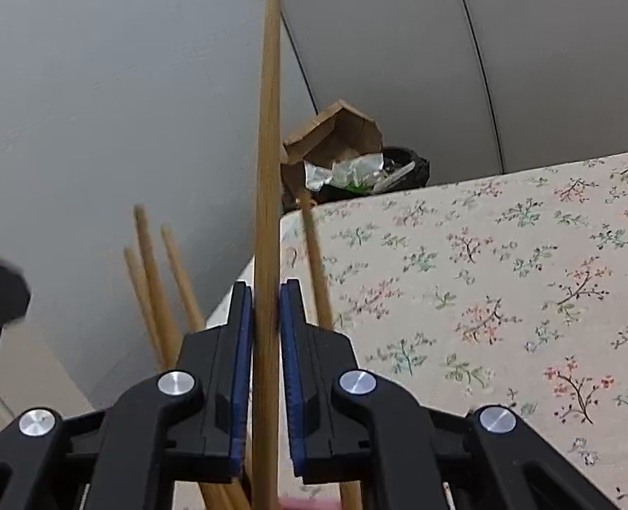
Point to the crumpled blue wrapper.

not found

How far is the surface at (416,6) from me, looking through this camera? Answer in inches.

31.6

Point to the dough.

can't see any dough

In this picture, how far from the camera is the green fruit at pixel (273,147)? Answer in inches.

not in the image

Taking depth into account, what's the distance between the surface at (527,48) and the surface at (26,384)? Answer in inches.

37.9

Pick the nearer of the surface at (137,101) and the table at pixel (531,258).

table at pixel (531,258)

